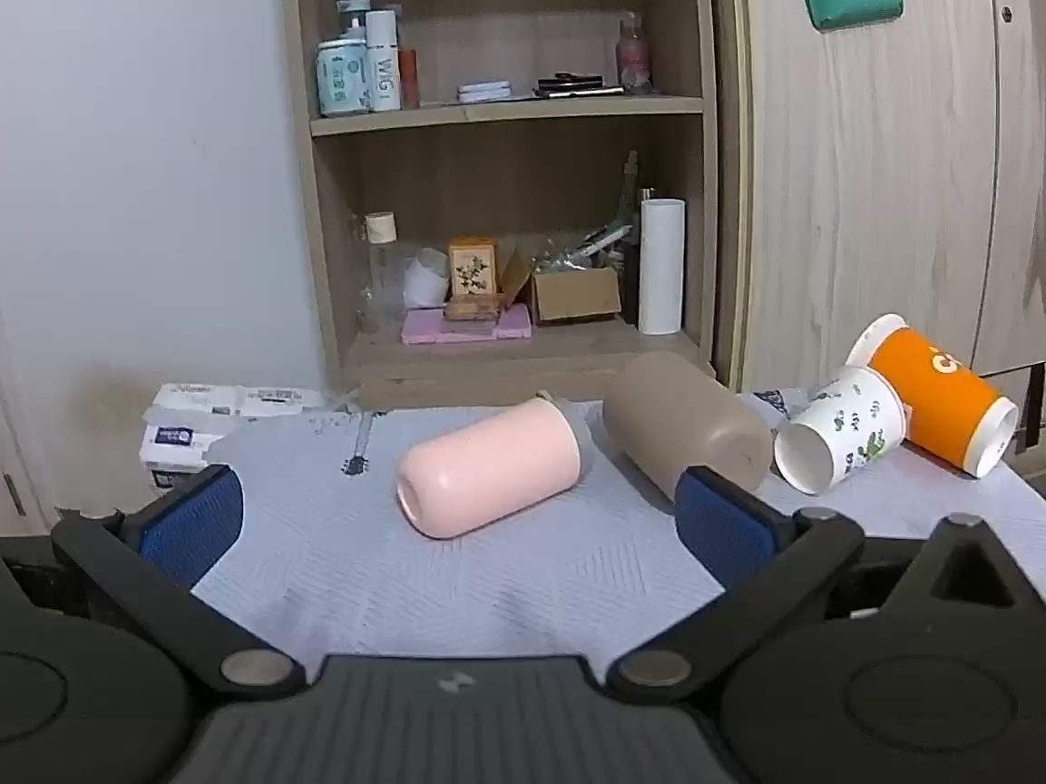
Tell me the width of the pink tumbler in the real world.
Approximately 0.060 m.

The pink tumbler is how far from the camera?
Approximately 0.404 m.

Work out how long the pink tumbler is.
Approximately 0.124 m.

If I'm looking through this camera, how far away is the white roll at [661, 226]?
Approximately 0.858 m.

